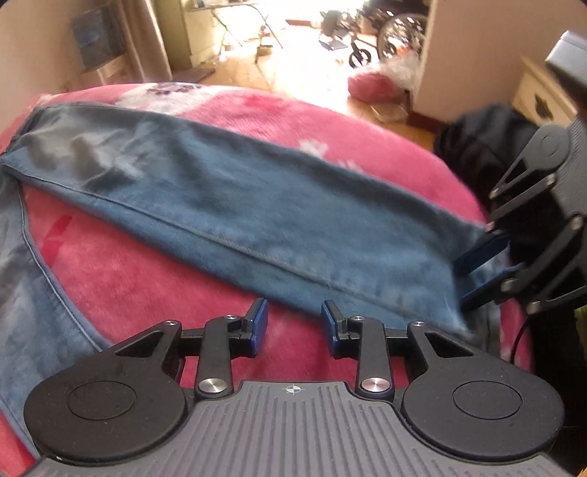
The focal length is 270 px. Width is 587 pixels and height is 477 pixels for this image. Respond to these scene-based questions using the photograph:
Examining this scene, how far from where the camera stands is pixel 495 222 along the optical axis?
15.5cm

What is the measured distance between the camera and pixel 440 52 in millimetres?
773

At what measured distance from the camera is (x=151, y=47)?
1.143m

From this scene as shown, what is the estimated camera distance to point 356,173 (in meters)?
0.234

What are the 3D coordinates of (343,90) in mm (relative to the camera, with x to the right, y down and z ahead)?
(245, -807, 1272)

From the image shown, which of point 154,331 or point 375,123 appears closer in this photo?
point 154,331

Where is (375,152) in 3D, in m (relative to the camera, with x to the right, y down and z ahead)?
(0.080, -0.094, 0.262)

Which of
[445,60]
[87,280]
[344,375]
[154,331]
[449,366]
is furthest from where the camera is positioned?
[445,60]

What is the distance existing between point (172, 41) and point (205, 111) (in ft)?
5.691

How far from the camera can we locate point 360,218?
0.706 ft

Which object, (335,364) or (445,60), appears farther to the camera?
(445,60)

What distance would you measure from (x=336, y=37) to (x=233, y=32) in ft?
2.714

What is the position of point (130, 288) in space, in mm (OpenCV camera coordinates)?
(-127, 33, 180)

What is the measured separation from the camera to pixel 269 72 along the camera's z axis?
1.430 meters

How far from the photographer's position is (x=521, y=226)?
13.9 centimetres

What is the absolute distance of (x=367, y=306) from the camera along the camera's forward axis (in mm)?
175

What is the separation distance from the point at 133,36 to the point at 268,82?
2.925 ft

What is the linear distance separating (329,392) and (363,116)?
1244 mm

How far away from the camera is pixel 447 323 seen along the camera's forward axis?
0.167 m

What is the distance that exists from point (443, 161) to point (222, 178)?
0.253 m

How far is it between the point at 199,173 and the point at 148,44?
1.618 metres

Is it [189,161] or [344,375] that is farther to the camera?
[189,161]

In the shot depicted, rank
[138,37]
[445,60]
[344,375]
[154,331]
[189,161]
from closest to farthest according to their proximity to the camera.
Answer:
[154,331], [344,375], [189,161], [445,60], [138,37]
